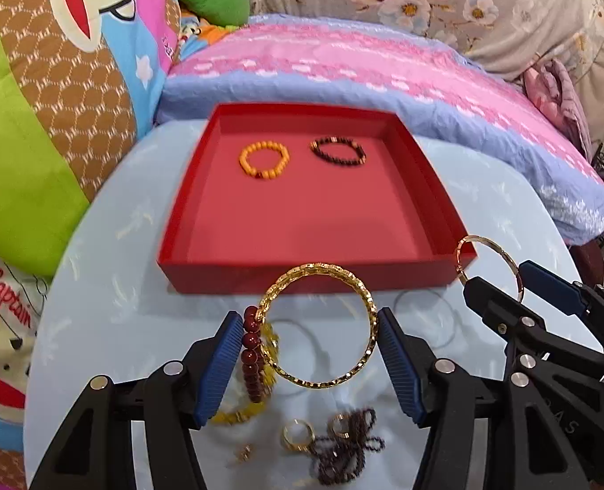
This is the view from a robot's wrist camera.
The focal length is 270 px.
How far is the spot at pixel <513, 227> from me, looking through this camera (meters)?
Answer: 0.278
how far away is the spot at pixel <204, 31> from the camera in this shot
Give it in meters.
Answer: 0.521
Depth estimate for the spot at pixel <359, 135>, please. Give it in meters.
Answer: 0.349
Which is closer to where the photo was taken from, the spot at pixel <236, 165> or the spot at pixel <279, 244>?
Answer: spot at pixel <279, 244>
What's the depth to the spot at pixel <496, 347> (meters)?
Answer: 0.187
